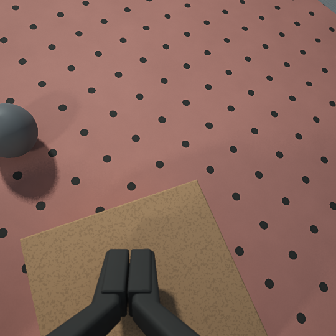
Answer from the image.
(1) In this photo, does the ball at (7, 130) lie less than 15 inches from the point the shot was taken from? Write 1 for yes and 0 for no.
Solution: 1
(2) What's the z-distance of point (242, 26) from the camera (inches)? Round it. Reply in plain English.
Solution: About 12 inches from the camera.
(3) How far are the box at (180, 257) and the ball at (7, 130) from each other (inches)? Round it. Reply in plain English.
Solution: I'd say 5 inches.
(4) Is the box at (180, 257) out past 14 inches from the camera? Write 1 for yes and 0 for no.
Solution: 0
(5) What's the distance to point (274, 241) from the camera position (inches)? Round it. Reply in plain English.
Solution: The camera is 9 inches from point (274, 241).
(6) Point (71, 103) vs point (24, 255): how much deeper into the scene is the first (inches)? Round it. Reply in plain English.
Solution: Point (71, 103) sits 4 inches further back.
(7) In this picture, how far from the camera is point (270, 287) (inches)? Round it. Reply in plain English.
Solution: Approximately 8 inches.
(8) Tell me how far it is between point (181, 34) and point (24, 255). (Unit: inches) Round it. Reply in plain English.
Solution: Close to 10 inches.
